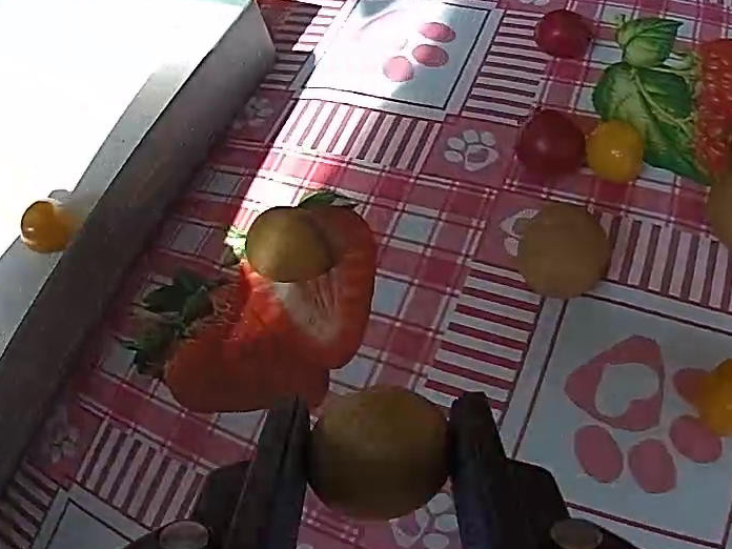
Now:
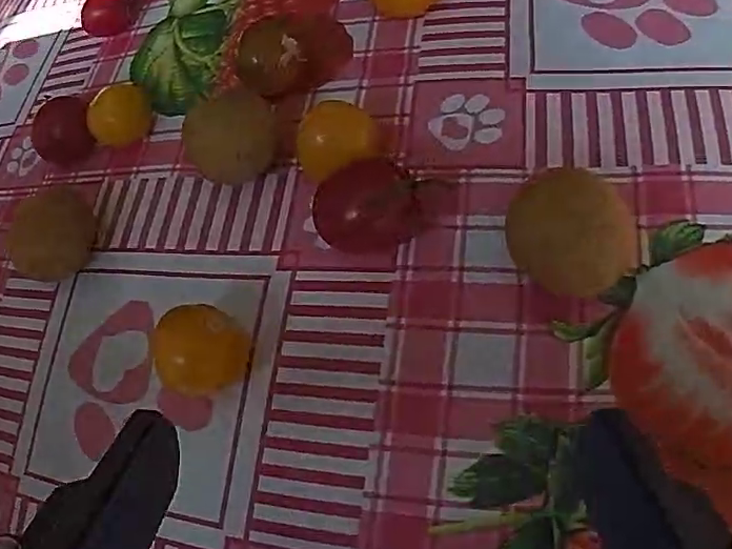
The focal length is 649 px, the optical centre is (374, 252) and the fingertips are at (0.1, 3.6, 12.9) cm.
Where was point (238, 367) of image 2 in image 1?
out of view
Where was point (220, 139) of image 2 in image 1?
out of view
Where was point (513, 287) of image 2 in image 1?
out of view
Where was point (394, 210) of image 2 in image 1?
out of view
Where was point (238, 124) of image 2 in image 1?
out of view
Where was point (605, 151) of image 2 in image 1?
out of view
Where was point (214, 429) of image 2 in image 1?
[721, 464]
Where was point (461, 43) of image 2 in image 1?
out of view
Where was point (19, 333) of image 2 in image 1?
[491, 338]
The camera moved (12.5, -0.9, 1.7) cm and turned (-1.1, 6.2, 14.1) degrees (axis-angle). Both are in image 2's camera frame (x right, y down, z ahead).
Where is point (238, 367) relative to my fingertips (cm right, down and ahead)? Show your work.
In image 1: out of view, so can't triangulate
Estimated depth ≈ 14.0 cm
Right of the camera = (x − centre x) × depth ÷ focal length = (238 − 374) × 14.0 ÷ 649 = -2.9 cm
Down from the camera = (y − centre y) × depth ÷ focal length = (367 − 252) × 14.0 ÷ 649 = 2.5 cm
Offset = (right, down, depth) − fingertips = (-2.9, 2.5, 14.0) − (0.1, 3.6, 12.9) = (-3.0, -1.1, 1.1) cm
Is that point where the fingertips would close? maybe
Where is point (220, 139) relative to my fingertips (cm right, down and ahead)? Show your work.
In image 1: out of view, so can't triangulate
Estimated depth ≈ 15.8 cm
Right of the camera ≈ -3.9 cm
Down from the camera ≈ -2.8 cm
Offset = (right, down, depth) − fingertips = (-3.9, -2.8, 15.8) − (0.1, 3.6, 12.9) = (-4.0, -6.4, 2.9) cm
Is that point where the fingertips would close? no
